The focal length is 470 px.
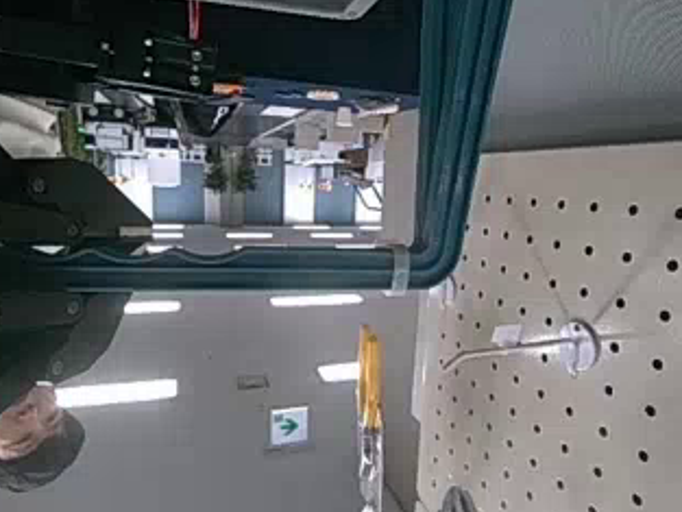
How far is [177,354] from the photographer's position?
3.872 m

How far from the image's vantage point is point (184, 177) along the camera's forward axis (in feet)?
20.351

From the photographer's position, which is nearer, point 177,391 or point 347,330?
point 177,391

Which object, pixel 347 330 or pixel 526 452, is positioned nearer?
pixel 526 452

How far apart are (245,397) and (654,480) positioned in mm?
3442

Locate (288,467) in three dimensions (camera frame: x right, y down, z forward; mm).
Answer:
(-329, 1333, 2954)

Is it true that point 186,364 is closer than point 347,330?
Yes

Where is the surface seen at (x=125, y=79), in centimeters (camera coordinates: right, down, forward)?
(-11.0, -9.0, 24.2)

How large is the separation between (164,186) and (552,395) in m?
6.394

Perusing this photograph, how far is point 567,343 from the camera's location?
32.1cm

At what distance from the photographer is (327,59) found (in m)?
1.572

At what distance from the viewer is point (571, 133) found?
36.4 centimetres

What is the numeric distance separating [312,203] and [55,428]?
204.65 inches

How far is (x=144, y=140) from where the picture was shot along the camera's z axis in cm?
642.4

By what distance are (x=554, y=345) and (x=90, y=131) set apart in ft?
23.726

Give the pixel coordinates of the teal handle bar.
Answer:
(452, 125)

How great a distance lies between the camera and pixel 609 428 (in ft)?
0.979

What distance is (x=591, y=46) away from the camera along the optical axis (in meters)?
0.343
